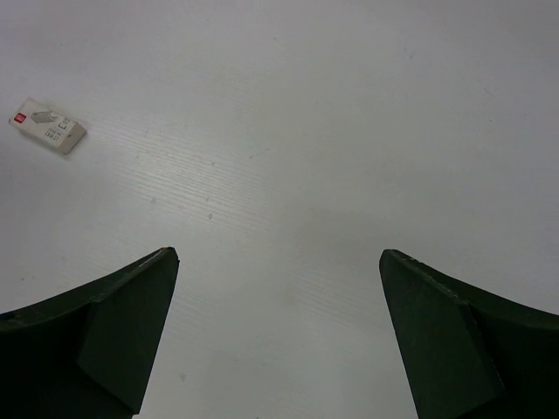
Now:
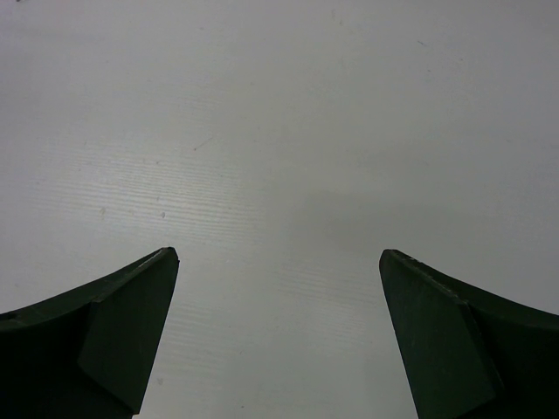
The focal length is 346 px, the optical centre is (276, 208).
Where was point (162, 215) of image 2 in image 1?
[210, 216]
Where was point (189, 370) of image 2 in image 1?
[212, 373]
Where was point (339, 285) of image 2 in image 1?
[369, 317]
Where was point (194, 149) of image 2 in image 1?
[250, 157]
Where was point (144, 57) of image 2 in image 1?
[216, 56]
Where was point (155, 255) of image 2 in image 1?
on the gripper
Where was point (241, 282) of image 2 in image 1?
[275, 296]
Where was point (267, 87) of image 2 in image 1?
[330, 109]
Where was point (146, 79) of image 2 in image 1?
[214, 79]
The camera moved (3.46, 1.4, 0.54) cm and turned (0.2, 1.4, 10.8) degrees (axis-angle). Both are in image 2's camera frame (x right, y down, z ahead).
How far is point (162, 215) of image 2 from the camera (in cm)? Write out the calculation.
Match in image 1: (210, 216)
Lens distortion: small
With the camera's turn undone = (210, 216) rotated by (-0.2, -1.4, -10.8) degrees = (204, 230)
Parallax in x = 204 − 162 = 42 px
Pixels from centre = 204 − 276 = -72 px
Depth = (focal length × move right − pixels from centre × move ahead) / parallax = (346 × 3.46 − (-72) × 0.54) / 42 = (1197.16 − (-38.88)) / 42 = 1236.04 / 42 = 29.4 cm
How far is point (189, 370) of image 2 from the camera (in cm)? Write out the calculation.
Match in image 1: (212, 373)
Lens distortion: small
With the camera's turn undone = (212, 373) rotated by (-0.2, -1.4, -10.8) degrees = (236, 385)
Parallax in x = 236 − 189 = 47 px
Pixels from centre = 236 − 276 = -40 px
Depth = (focal length × move right − pixels from centre × move ahead) / parallax = (346 × 3.46 − (-40) × 0.54) / 47 = (1197.16 − (-21.6)) / 47 = 1218.76 / 47 = 25.9 cm
